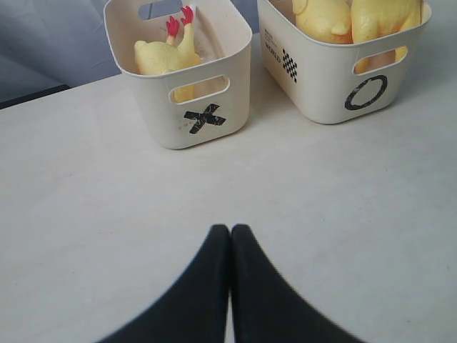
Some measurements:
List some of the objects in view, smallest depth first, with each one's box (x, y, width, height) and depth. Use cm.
yellow rubber chicken: [351, 0, 72, 74]; 46.0 cm
beige plastic bin: [258, 0, 173, 124]; 47.5 cm
beige plastic bin: [104, 0, 148, 149]; 47.8 cm
yellow rubber chicken: [134, 6, 67, 97]; 48.5 cm
yellow rubber chicken: [292, 0, 60, 44]; 49.4 cm

